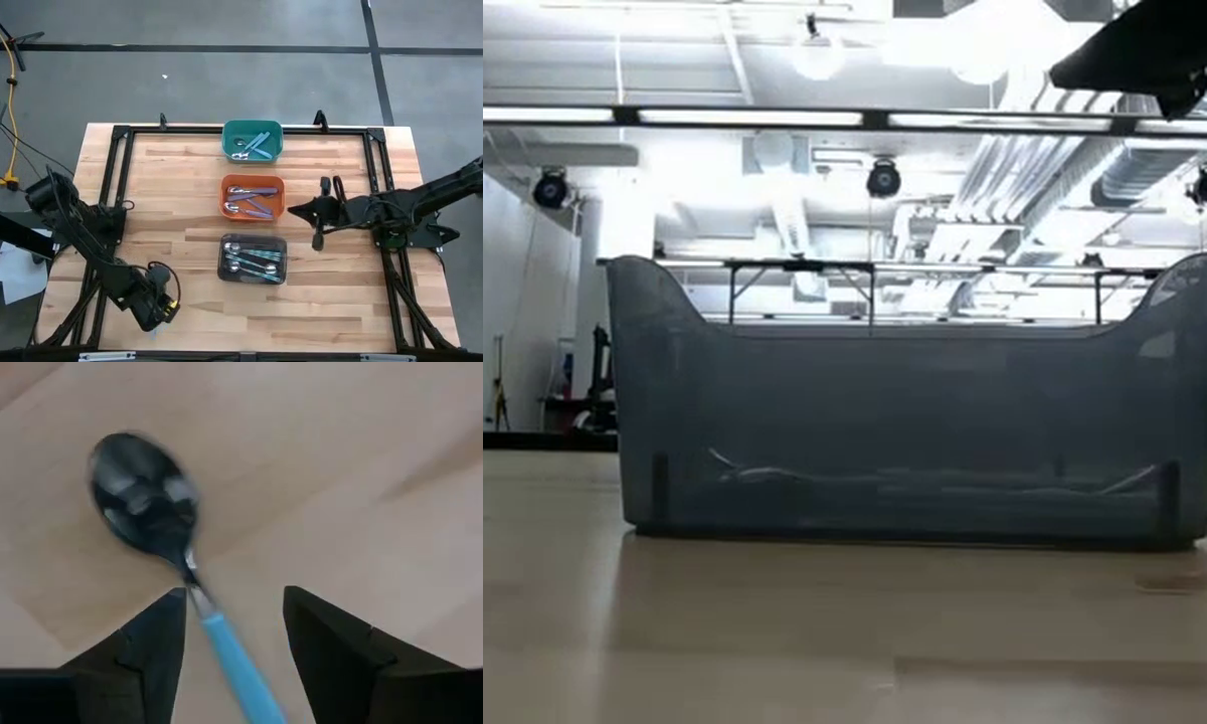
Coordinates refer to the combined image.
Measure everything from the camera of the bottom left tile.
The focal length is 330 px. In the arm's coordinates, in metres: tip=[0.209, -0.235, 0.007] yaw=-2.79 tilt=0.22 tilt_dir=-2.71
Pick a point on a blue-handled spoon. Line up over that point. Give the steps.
Blue-handled spoon: pixel (187, 578)
Where the gripper would land: (220, 573)
Offset right in the image ≈ -0.014 m
Offset up in the image ≈ 0.000 m
Image right, in the arm's axes = (cos(yaw), sin(yaw)) = (cos(-2.79), sin(-2.79)) = (-0.939, -0.344)
Image up, in the arm's axes = (-sin(yaw), cos(yaw)) = (0.344, -0.939)
Move = offset right × image right + offset up × image up = -0.014 × (-0.939, -0.344) + 0.000 × (0.344, -0.939) = (0.013, 0.005) m
New position = tip + move = (0.209, -0.235) + (0.013, 0.005) = (0.222, -0.230) m
Length of the move = √(0.013² + 0.005²) = 0.014 m
Lined up before the move (within 0.02 m)? 0.014 < 0.02, so yes
